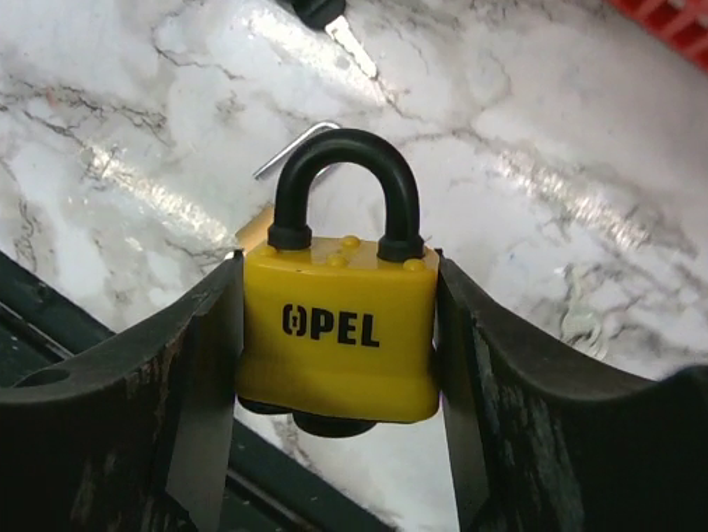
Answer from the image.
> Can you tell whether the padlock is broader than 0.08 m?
no
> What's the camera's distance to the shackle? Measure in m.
0.122
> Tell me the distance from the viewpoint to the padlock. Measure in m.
0.118
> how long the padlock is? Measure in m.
0.070
